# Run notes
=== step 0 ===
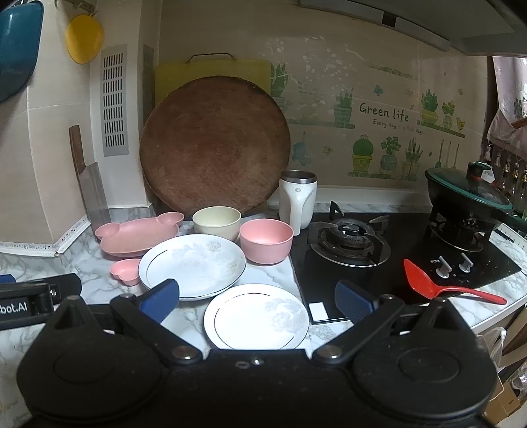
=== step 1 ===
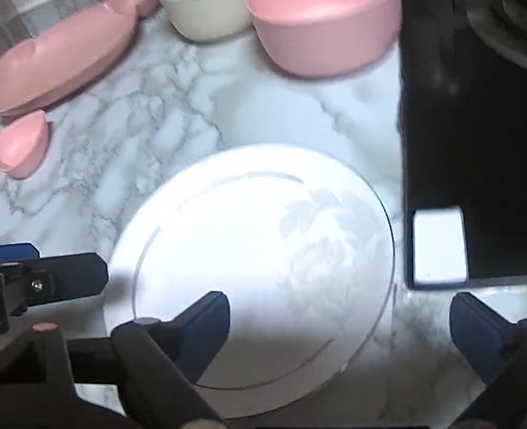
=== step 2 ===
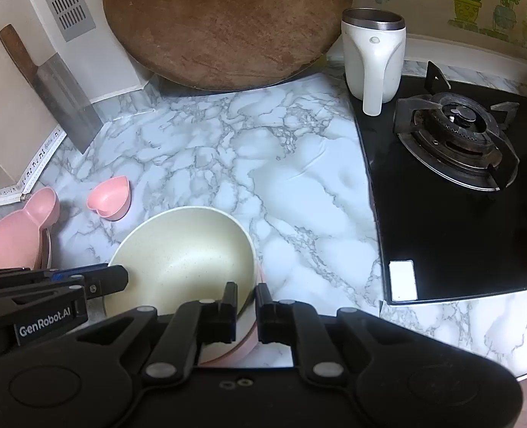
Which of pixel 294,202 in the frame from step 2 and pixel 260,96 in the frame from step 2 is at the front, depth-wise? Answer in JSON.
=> {"result": "pixel 294,202 in the frame from step 2"}
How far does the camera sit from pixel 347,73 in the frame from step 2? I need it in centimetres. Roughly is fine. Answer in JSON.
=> {"result_cm": 38}
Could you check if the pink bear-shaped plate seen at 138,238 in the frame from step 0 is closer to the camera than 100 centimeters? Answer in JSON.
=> {"result": true}
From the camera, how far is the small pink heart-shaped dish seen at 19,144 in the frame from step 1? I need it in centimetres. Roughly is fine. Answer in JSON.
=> {"result_cm": 40}
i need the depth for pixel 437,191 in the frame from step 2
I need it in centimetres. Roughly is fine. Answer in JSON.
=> {"result_cm": 28}
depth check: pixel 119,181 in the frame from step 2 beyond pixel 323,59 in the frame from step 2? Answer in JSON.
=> {"result": false}
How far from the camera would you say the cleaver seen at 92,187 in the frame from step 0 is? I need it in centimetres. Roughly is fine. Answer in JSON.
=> {"result_cm": 52}
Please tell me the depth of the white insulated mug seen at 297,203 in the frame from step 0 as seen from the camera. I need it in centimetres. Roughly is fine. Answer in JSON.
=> {"result_cm": 53}
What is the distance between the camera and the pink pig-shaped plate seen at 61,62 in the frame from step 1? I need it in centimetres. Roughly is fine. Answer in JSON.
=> {"result_cm": 48}
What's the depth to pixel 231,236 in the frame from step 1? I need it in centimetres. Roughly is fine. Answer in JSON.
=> {"result_cm": 26}
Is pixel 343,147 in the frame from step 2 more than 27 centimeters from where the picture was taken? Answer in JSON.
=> {"result": true}
